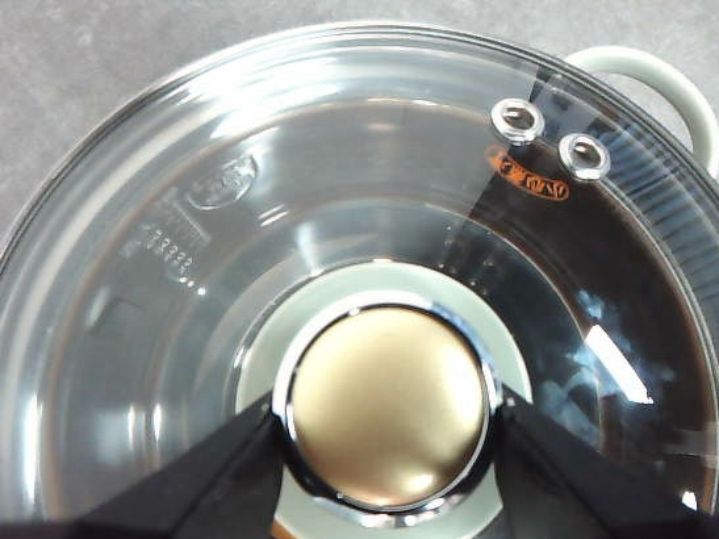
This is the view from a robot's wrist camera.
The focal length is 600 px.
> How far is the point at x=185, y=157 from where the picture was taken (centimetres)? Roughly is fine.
Its depth is about 17cm.
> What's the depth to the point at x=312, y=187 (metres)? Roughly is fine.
Roughly 0.18m from the viewpoint.
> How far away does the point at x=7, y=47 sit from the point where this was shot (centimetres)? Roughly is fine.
37cm from the camera.
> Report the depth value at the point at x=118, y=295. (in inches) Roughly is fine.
It's roughly 7in from the lens.
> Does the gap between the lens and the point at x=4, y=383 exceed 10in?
Nope
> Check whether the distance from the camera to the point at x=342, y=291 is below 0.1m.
Nope
